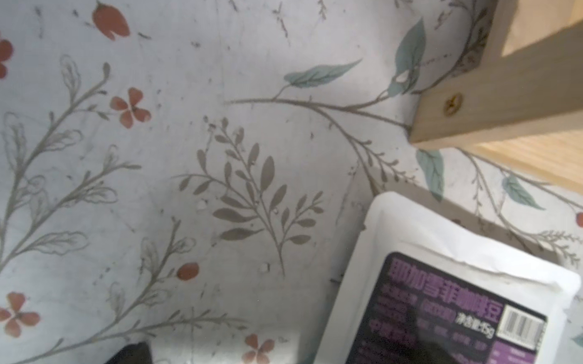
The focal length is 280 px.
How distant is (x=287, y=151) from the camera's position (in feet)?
0.337

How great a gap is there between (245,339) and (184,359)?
0.023 meters

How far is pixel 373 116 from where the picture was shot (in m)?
0.108

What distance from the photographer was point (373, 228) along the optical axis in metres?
0.109

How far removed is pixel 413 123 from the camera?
0.112 metres

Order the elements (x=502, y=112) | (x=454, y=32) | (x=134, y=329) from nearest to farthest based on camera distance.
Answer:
(x=502, y=112)
(x=134, y=329)
(x=454, y=32)

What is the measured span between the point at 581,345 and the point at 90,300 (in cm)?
20.4

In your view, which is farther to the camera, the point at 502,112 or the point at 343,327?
the point at 343,327

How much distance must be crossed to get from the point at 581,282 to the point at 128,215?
0.619 ft

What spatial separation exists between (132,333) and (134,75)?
3.29 inches

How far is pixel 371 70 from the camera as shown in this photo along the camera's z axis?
4.26 inches

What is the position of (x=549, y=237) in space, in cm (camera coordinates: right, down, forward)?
(10.9, 2.3, 12.3)

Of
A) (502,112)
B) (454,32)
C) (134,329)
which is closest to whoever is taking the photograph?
(502,112)

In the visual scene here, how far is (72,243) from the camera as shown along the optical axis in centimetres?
9.0

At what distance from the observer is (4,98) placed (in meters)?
0.086

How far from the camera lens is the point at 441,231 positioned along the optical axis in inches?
4.37

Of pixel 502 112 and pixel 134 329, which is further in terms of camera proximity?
pixel 134 329

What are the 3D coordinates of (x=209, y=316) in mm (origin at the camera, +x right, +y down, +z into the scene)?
(-30, 46, 98)

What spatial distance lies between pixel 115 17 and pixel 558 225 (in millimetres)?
187

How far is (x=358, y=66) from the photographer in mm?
107

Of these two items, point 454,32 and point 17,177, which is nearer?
point 17,177

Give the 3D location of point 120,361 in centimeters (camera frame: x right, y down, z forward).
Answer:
(-5.2, 5.1, 7.9)

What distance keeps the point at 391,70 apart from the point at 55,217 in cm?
12.8
